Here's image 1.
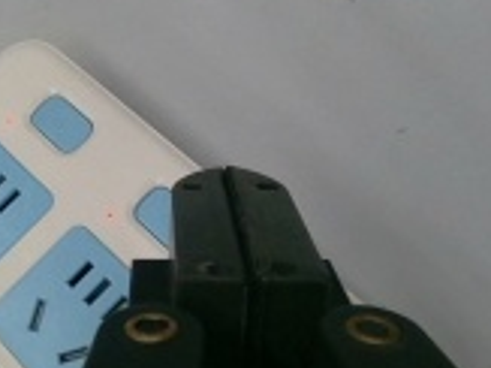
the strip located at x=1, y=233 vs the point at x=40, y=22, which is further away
The point at x=40, y=22.

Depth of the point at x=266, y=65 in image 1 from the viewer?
0.212 meters.

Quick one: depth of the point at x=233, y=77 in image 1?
0.211 meters.

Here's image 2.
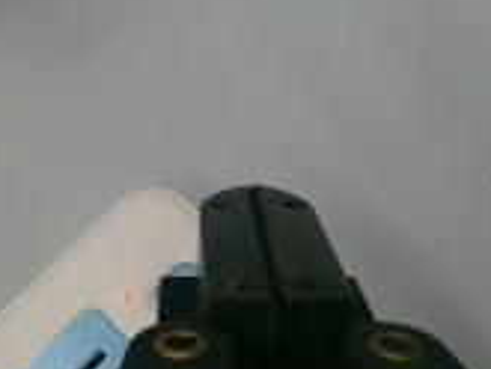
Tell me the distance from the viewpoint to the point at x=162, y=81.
0.204 meters.

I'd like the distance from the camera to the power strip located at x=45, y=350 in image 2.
0.137 meters.

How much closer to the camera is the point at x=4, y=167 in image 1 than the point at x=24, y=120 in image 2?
0.035 meters.

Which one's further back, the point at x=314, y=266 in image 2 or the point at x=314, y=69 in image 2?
The point at x=314, y=69 in image 2.

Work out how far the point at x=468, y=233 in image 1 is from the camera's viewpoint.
0.188 meters.

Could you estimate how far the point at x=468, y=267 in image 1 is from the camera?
0.185 meters.

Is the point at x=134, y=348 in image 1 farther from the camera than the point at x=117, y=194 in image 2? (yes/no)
No.

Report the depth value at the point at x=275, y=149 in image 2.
0.186 meters.

